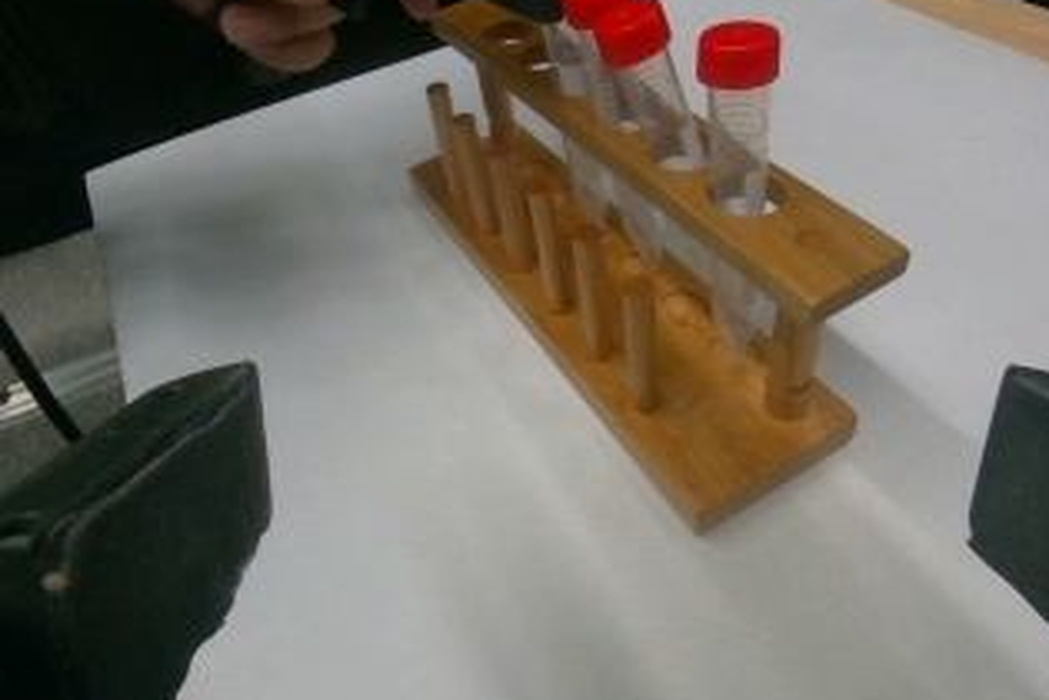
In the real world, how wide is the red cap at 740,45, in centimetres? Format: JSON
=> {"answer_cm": 1.9}
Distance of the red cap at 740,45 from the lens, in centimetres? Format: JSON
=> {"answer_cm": 18.1}
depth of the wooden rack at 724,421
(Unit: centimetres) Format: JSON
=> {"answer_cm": 24.5}
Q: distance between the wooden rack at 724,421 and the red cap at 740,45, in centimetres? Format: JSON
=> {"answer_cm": 12.0}
